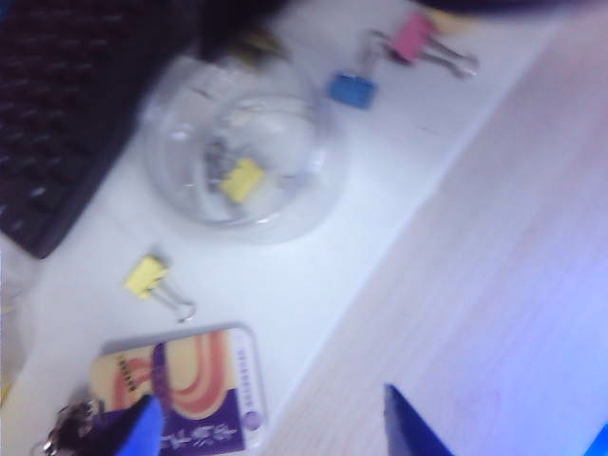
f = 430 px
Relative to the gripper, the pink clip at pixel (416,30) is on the right.
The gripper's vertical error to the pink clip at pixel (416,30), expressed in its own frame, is 5.8 centimeters up.
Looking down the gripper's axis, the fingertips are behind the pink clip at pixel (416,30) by 21.5 centimeters.
